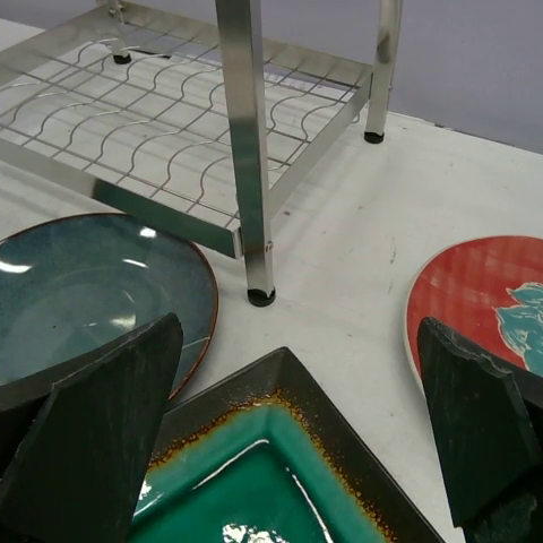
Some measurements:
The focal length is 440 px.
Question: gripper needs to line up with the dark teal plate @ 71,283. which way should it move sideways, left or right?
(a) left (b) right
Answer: a

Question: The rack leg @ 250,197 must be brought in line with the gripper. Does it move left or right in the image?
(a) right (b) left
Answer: a

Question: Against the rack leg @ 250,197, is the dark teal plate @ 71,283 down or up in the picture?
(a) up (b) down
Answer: b

